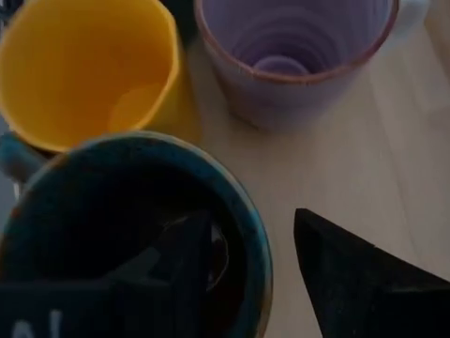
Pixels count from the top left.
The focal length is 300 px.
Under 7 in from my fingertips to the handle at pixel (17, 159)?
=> Yep.
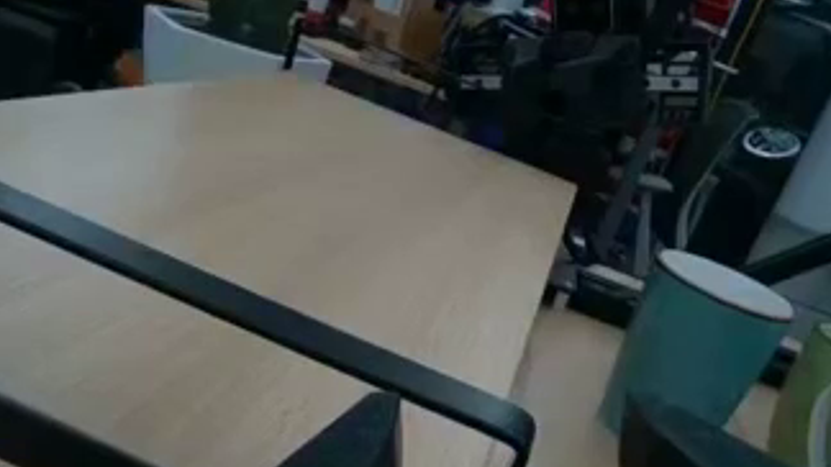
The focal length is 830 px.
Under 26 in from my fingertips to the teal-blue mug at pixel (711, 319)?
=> Yep.
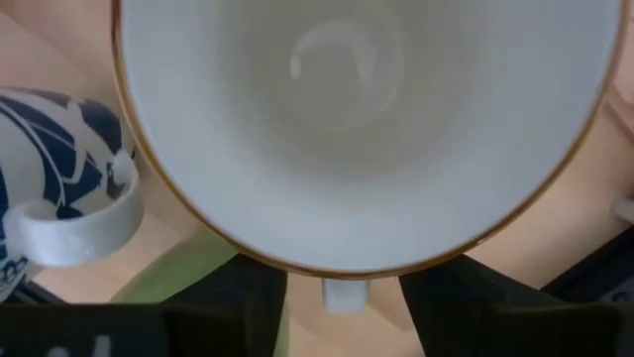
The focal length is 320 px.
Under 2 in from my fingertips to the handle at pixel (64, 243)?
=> Nope.
